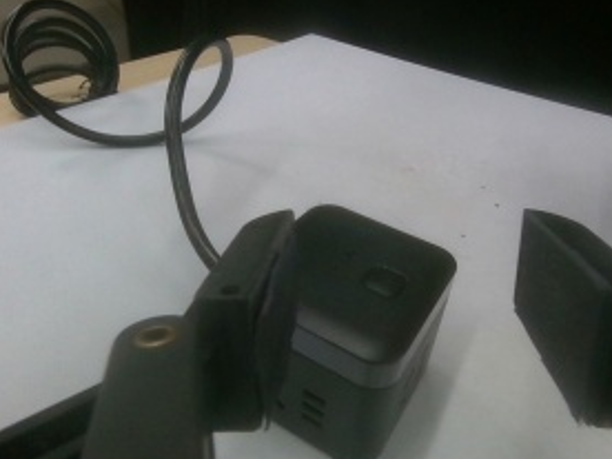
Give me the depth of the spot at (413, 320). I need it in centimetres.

roughly 13.9 cm

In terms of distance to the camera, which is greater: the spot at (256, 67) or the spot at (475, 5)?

the spot at (475, 5)

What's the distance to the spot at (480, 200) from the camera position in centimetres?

roughly 30.3 cm

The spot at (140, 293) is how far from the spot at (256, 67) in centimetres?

roughly 30.7 cm

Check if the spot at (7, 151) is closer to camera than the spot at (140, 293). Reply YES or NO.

NO

